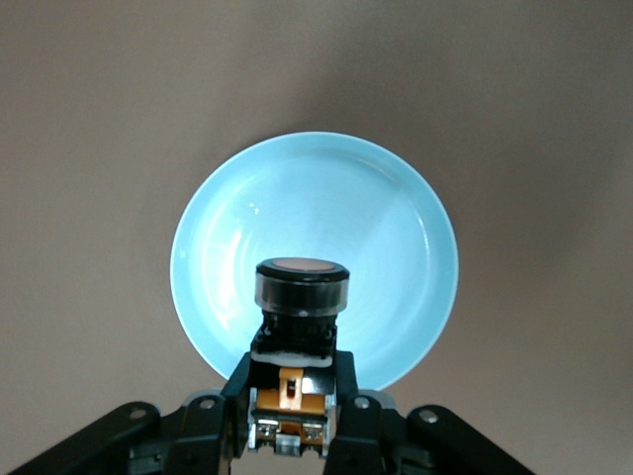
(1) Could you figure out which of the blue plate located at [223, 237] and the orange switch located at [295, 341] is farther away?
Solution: Looks like the blue plate.
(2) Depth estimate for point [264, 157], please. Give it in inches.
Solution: The depth is 9.1 inches.
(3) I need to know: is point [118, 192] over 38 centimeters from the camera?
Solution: No.
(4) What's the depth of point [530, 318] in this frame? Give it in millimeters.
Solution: I'd say 282 millimeters.
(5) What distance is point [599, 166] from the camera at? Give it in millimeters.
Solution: It's about 259 millimeters away.
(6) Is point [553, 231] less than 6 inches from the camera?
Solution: No.
